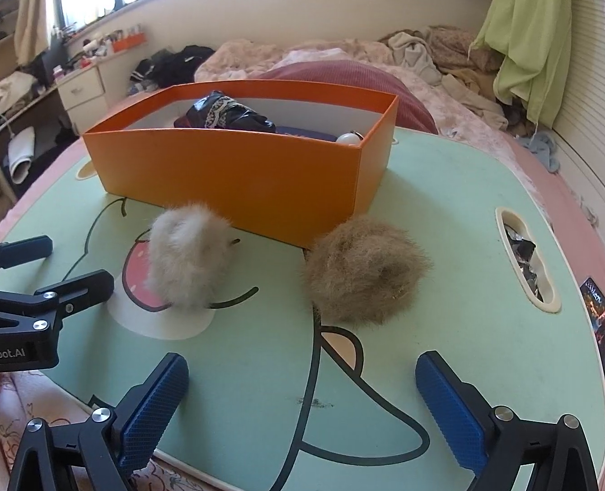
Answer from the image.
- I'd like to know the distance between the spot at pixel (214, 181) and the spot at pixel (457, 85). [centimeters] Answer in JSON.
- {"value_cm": 110.4}
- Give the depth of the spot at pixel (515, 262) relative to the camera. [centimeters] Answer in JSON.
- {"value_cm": 15.5}
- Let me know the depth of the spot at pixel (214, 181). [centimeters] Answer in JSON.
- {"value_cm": 15.2}
